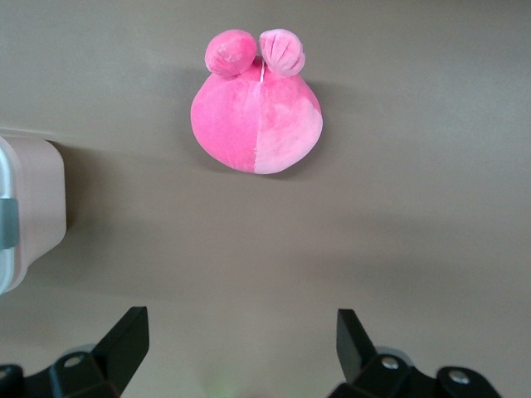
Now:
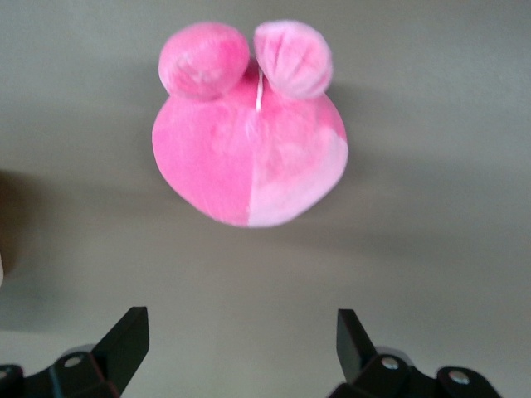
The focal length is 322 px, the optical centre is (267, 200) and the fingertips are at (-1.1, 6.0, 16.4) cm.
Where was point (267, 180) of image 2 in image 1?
[267, 127]
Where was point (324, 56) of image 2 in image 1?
[299, 47]
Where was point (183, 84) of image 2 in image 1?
[220, 63]
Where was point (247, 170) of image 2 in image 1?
[255, 119]
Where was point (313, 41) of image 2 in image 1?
[292, 38]
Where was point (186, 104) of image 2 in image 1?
[217, 83]
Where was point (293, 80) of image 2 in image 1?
[281, 60]
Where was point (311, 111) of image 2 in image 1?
[294, 85]
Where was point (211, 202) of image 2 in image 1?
[230, 146]
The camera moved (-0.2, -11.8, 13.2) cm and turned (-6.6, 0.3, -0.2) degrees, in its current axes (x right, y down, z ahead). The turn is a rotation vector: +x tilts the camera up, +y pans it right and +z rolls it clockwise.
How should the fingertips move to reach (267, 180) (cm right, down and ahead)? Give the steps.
Same point in image 1: (267, 127)
Lens distortion: small
Corrected for the turn = (267, 127) rotated by (6.6, -0.3, 0.2) degrees = (266, 87)
Parallax in y = 87 - 180 = -93 px
Pixels from centre = 87 - 200 = -113 px
Depth = (focal length * move down - pixels from centre * move ahead) / parallax = (322 * (-11.8) - (-113) * 13.2) / (-93) = (-3799.6 - (-1491.6)) / (-93) = -2308 / (-93) = 24.8 cm
Right of the camera = (x - centre x) * depth / focal length = (267 - 267) * 24.8 / 322 = 0.0 cm
Down from the camera = (y - centre y) * depth / focal length = (180 - 200) * 24.8 / 322 = -1.5 cm
Offset = (right, down, depth) - fingertips = (0.0, -1.5, 24.8) - (-1.1, 6.0, 16.4) = (1.1, -7.5, 8.4) cm
Would the fingertips close on that exact spot? no
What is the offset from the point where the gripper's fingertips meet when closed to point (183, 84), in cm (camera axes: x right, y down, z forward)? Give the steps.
Same point in image 1: (220, 63)
Lens distortion: small
Corrected for the turn = (220, 63) rotated by (6.6, -0.3, 0.2) degrees = (216, 16)
Parallax in y = 16 - 84 = -68 px
Pixels from centre = 16 - 200 = -184 px
Depth = (focal length * move down - pixels from centre * move ahead) / parallax = (322 * (-11.8) - (-184) * 13.2) / (-68) = (-3799.6 - (-2428.8)) / (-68) = -1370.8 / (-68) = 20.2 cm
Right of the camera = (x - centre x) * depth / focal length = (183 - 267) * 20.2 / 322 = -5.3 cm
Down from the camera = (y - centre y) * depth / focal length = (84 - 200) * 20.2 / 322 = -7.3 cm
Offset = (right, down, depth) - fingertips = (-5.3, -7.3, 20.2) - (-1.1, 6.0, 16.4) = (-4.2, -13.3, 3.8) cm
Would the fingertips close on that exact spot? no
